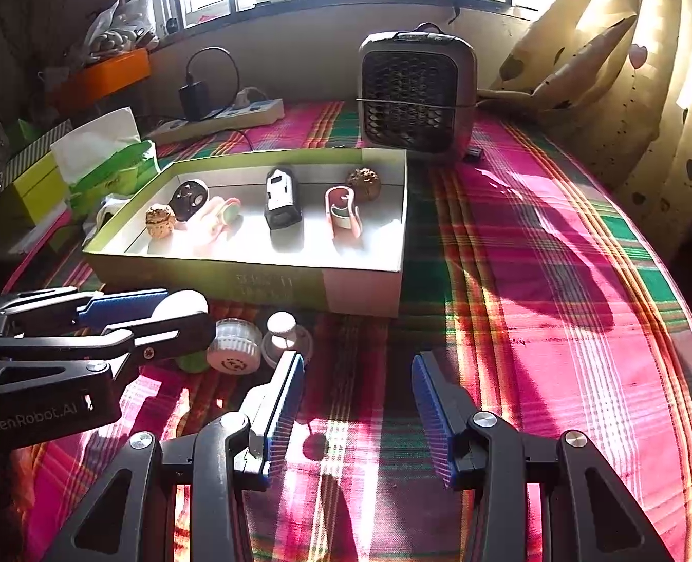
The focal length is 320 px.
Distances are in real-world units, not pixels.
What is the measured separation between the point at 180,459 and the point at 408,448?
9.4cm

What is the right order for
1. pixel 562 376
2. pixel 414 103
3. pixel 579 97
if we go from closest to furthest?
pixel 562 376 < pixel 414 103 < pixel 579 97

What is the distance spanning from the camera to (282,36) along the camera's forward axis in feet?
1.55

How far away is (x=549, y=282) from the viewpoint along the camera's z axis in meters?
0.18

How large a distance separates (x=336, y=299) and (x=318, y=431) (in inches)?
2.67

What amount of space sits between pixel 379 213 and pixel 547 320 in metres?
0.14

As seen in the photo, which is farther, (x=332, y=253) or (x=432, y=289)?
(x=332, y=253)

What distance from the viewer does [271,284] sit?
164mm

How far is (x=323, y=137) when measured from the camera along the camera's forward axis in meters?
0.37

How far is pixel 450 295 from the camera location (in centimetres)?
17.8

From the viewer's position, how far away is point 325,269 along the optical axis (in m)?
0.15

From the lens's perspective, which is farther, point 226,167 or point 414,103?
point 226,167

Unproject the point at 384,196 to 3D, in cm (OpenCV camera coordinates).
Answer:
(3.1, -6.9, 25.1)

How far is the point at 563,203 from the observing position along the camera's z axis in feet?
0.79

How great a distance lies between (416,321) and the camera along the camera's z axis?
0.17m

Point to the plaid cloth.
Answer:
[536, 295]

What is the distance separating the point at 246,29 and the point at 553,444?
72.7 cm

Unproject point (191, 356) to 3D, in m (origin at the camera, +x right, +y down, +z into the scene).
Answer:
(-0.083, 0.040, 0.151)
